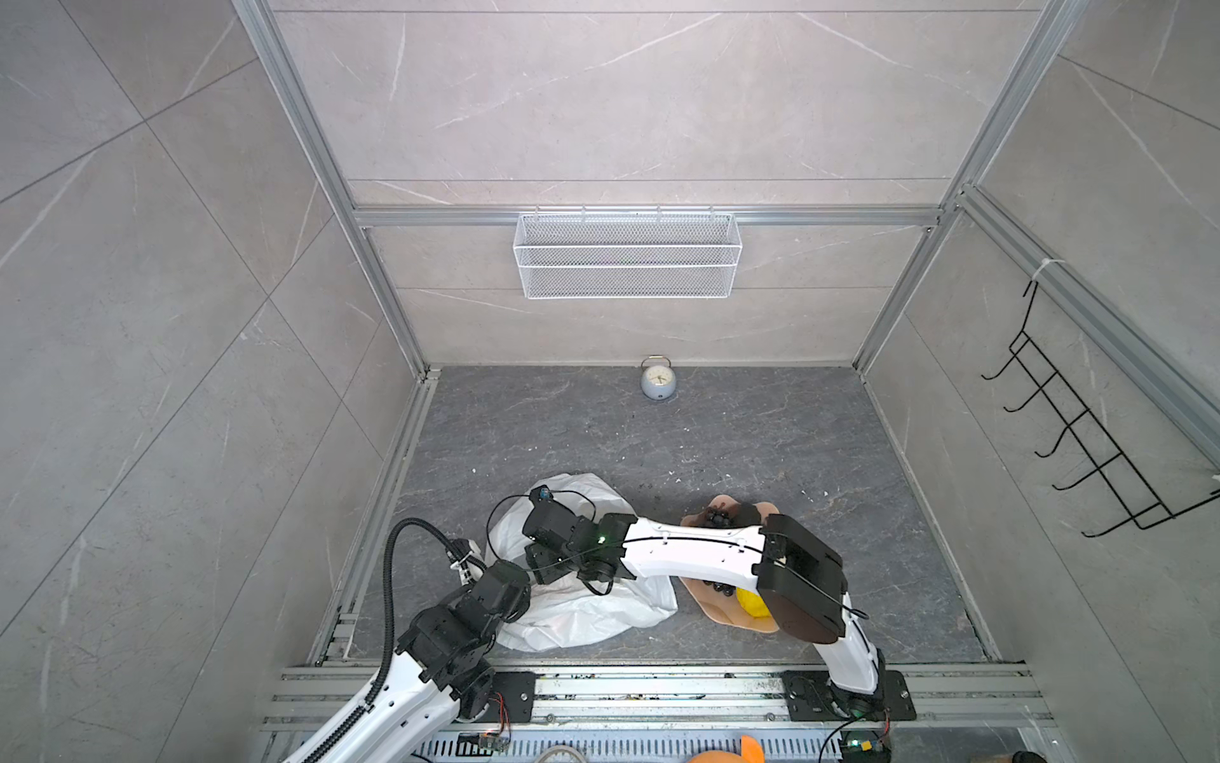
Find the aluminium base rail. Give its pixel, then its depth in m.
(535, 715), 0.738 m
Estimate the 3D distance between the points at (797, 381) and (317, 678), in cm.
118.1
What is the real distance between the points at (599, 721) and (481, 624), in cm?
29.3
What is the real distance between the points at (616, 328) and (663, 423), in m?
0.270
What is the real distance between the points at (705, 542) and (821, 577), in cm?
13.0
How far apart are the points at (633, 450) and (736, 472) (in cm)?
23.5
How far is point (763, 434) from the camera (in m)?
1.090
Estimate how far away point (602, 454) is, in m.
1.055
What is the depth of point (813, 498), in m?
0.988
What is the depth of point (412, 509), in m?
0.973
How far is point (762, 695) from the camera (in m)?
0.765
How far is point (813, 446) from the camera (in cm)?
107.0
